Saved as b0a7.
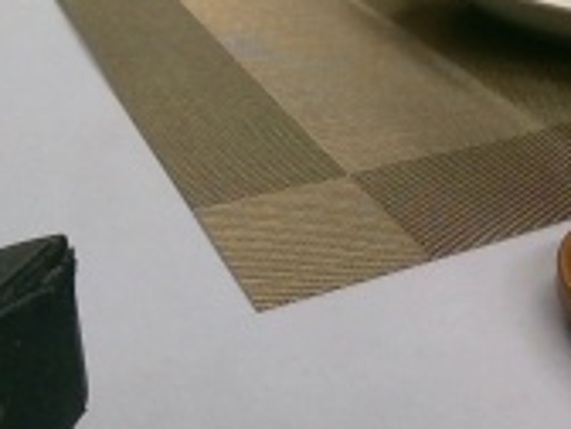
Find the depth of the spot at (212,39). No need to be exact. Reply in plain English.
That's 0.34 m.
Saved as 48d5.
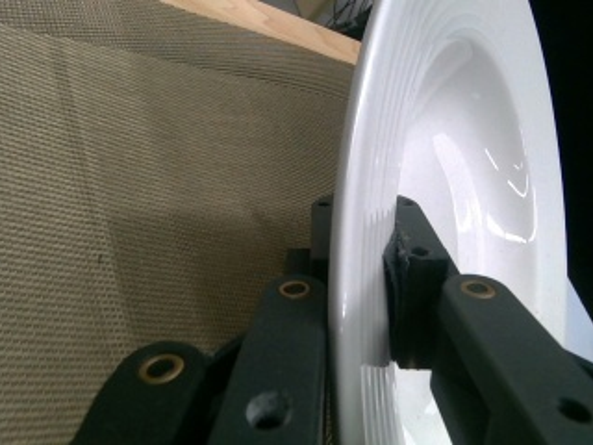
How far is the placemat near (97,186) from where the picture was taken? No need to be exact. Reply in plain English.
It's roughly 0.17 m from the lens.
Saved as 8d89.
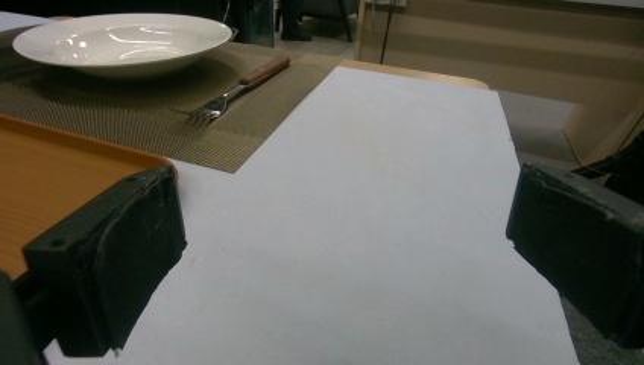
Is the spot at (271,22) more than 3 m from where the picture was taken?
Nope.
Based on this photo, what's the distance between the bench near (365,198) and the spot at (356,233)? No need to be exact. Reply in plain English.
Straight line: 0.03 m.
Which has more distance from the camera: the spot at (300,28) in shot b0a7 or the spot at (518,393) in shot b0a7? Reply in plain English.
It's the spot at (300,28) in shot b0a7.
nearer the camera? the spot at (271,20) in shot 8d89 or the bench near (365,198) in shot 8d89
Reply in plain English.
The bench near (365,198) in shot 8d89, I think.
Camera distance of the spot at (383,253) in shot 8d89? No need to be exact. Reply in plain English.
0.18 m or so.
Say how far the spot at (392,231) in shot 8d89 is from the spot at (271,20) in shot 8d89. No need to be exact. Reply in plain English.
It's about 2.05 m.
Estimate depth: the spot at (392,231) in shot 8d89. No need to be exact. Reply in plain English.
Close to 0.19 m.
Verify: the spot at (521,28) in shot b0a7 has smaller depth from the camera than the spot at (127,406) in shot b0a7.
Nope.
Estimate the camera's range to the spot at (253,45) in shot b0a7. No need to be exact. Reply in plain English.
Roughly 0.34 m from the viewpoint.
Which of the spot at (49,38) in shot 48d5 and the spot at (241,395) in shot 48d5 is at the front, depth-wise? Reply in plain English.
Pretty sure it's the spot at (241,395) in shot 48d5.
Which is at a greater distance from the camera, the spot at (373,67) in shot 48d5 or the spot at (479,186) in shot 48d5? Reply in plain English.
The spot at (479,186) in shot 48d5 is further.
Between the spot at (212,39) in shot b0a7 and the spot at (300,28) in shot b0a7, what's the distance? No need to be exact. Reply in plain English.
About 0.04 m apart.
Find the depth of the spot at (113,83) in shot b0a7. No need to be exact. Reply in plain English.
It's roughly 0.30 m from the lens.
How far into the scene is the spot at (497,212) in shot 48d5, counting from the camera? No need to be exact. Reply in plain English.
I'd estimate 0.17 m.
